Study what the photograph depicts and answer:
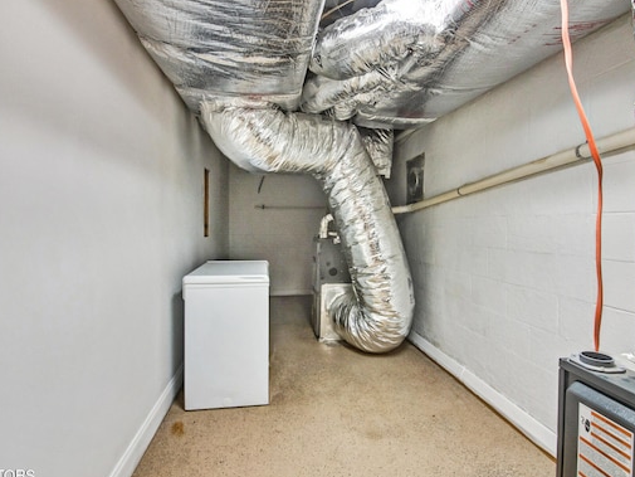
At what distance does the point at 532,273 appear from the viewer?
1566 mm

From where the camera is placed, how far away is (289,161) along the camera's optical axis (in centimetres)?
222

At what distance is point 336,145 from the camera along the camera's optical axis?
7.66 feet

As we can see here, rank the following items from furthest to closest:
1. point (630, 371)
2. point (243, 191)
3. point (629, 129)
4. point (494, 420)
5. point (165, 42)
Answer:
point (243, 191) > point (494, 420) > point (165, 42) > point (629, 129) > point (630, 371)

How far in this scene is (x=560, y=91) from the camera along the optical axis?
4.58 ft

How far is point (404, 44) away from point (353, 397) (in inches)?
76.3

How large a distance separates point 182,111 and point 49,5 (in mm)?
1245

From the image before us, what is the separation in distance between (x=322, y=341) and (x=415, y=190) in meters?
1.61

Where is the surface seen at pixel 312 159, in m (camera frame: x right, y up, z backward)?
(-0.03, 0.58, -2.28)

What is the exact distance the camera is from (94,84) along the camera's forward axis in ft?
3.55

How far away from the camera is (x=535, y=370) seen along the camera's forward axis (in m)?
1.54

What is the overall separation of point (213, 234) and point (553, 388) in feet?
9.71

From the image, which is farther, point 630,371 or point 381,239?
point 381,239

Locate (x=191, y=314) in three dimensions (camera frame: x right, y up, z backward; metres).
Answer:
(-0.72, -0.43, -1.82)

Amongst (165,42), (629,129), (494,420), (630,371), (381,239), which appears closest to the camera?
(630,371)

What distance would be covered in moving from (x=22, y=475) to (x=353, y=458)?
119cm

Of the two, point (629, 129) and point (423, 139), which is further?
point (423, 139)

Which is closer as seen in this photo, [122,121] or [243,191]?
[122,121]

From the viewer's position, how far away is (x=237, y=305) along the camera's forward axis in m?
1.85

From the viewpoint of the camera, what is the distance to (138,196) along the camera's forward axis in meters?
1.44

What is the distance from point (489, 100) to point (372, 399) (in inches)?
77.1

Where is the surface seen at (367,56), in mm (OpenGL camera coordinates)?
(237, 856, -1440)

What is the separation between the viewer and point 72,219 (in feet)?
3.19
